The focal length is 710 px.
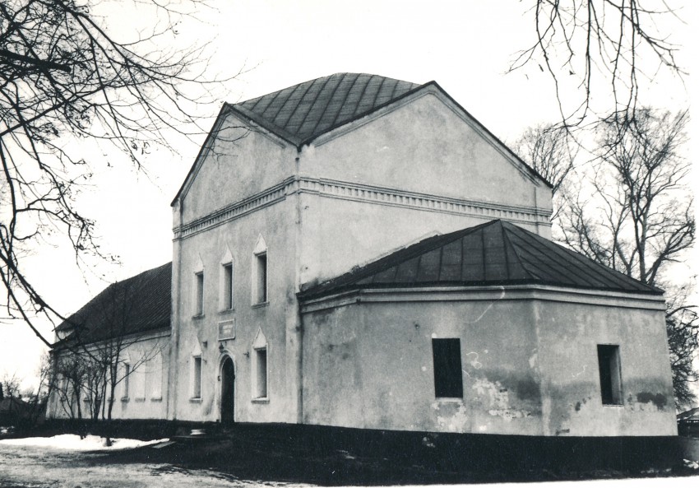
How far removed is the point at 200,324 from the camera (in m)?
22.4

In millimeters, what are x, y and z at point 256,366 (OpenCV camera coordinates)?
(-2524, 3343, 19250)

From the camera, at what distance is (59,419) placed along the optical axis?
34500 millimetres

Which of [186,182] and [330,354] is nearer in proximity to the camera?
[330,354]

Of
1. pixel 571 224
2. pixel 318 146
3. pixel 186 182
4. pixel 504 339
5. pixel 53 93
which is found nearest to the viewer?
pixel 53 93

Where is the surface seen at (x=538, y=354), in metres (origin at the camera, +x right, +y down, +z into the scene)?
(3.82, 2.23, 14.28)

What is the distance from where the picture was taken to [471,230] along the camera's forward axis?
709 inches

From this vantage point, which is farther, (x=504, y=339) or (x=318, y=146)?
(x=318, y=146)

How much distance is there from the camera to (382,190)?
1950cm

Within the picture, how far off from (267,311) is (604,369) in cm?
868

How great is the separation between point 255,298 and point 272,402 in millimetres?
3119

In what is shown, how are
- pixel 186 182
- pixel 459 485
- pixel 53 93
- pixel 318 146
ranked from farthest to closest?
pixel 186 182
pixel 318 146
pixel 459 485
pixel 53 93

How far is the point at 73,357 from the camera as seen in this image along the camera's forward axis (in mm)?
28812

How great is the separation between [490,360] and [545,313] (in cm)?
151

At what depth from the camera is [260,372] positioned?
1928cm

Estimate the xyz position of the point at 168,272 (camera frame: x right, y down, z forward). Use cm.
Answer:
(-822, 131, 3212)

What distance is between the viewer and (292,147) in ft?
61.2

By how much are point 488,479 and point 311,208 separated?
8.37 meters

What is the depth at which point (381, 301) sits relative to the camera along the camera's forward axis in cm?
1562

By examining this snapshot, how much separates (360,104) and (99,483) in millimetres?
13151

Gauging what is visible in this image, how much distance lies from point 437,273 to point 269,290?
546 cm

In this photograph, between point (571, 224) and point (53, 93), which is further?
point (571, 224)

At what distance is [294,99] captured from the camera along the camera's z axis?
2288 centimetres
